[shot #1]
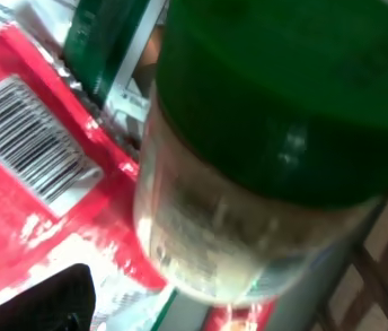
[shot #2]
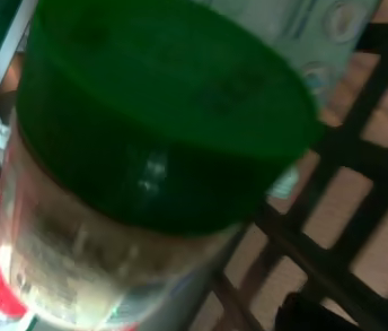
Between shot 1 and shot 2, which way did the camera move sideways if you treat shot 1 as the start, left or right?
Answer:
right
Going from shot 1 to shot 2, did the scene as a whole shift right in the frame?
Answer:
no
